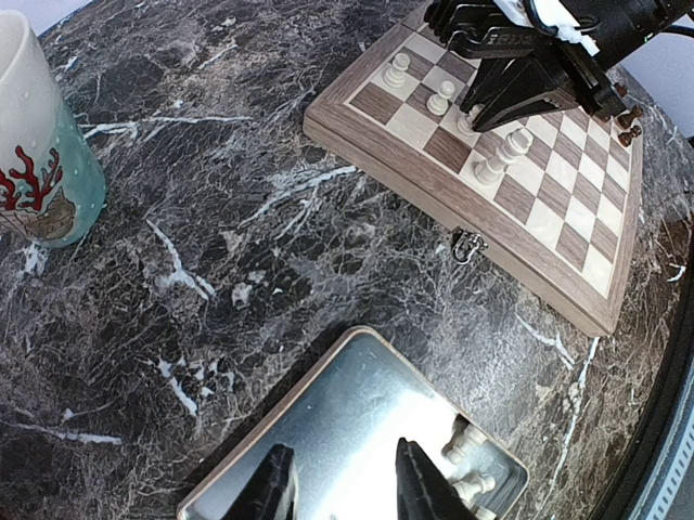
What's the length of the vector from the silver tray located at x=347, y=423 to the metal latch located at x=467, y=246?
14.5 centimeters
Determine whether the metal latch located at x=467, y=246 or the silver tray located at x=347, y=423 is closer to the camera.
the silver tray
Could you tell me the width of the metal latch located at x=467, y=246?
2.2 centimeters
